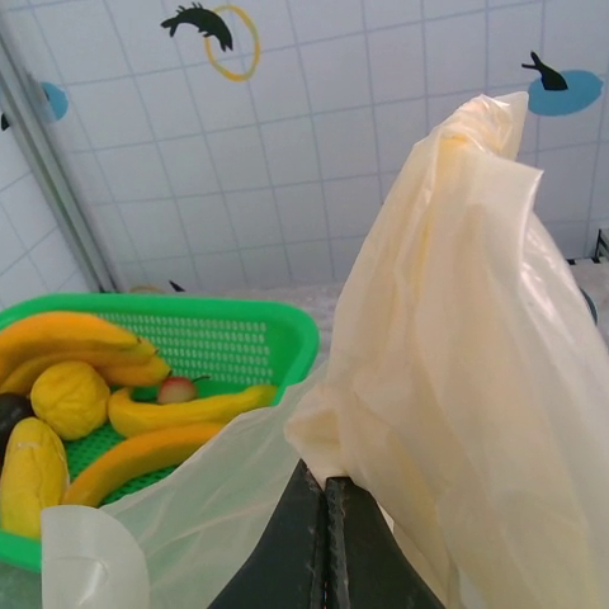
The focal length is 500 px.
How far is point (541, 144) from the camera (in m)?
0.61
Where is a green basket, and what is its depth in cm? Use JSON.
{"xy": [246, 343], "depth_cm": 47.8}
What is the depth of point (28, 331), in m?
0.47
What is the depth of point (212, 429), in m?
0.43
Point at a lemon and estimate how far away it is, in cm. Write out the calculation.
Pixel: (69, 393)
Edge pixels: (44, 371), (98, 425)
Size in the image = √((98 − 44)² + (425 − 371)²) = 76 px
Physical size ≈ 7.2 cm
Depth = focal length × physical size / size in the image = 500 × 7.2 / 76 = 47.4 cm
